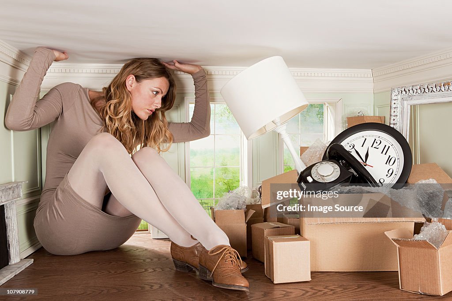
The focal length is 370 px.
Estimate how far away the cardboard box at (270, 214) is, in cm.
237.3
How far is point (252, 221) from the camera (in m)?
2.426
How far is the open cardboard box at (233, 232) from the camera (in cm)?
221.1
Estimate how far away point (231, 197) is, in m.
2.301
